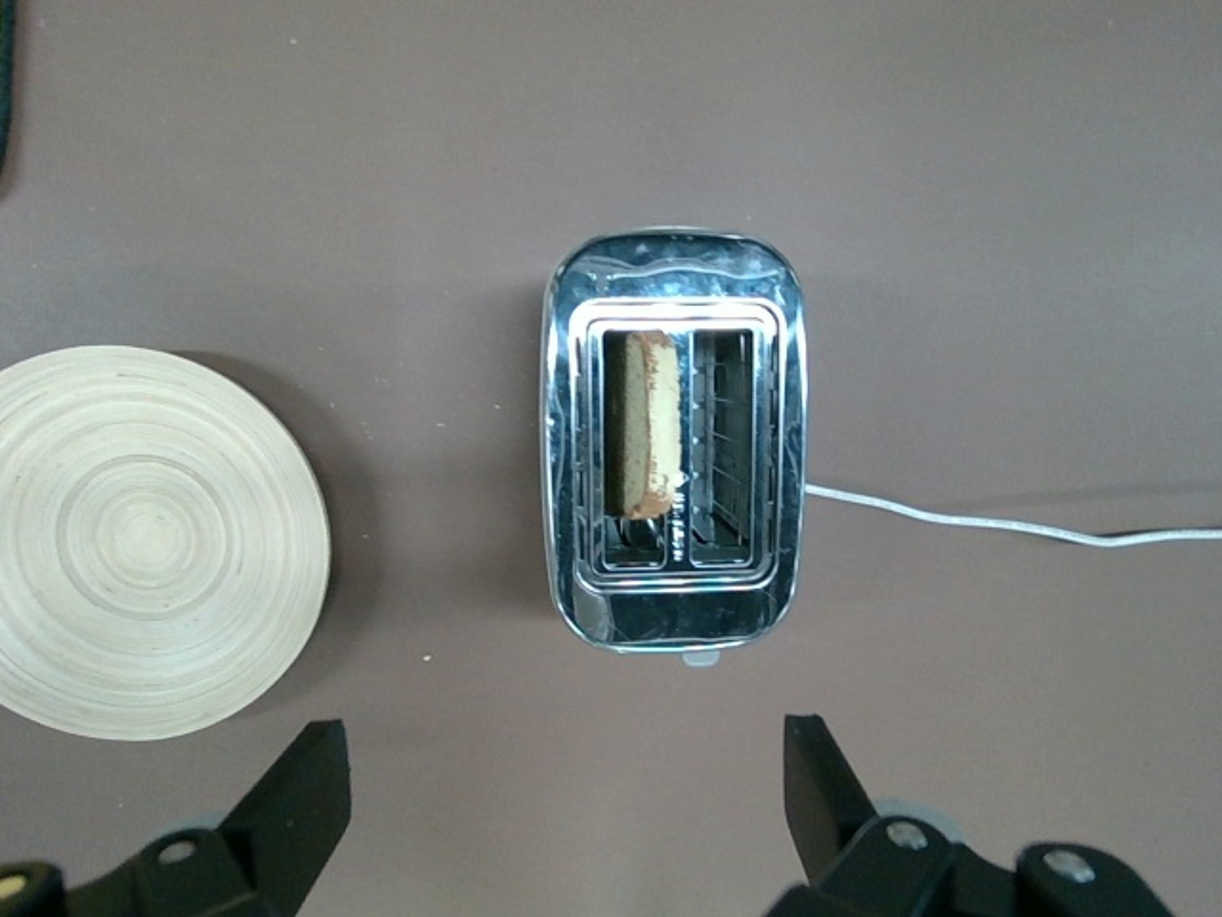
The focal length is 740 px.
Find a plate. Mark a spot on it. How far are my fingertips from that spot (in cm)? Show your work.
Where the fingertips would meet: pixel (566, 730), depth ≈ 16.4 cm
Plate: pixel (167, 543), depth ≈ 57.0 cm
Ahead = object depth - fingertip depth = 57.0 - 16.4 = 40.6 cm
Right of the fingertips ≈ -33.7 cm
Down from the fingertips ≈ 0.4 cm
Straight-line distance = sqrt(ahead^2 + right^2 + down^2) = sqrt(40.6^2 + (-33.7)^2 + 0.4^2) = 52.8 cm
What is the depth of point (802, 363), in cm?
43.4
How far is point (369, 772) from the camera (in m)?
0.63
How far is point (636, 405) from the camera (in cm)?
42.5
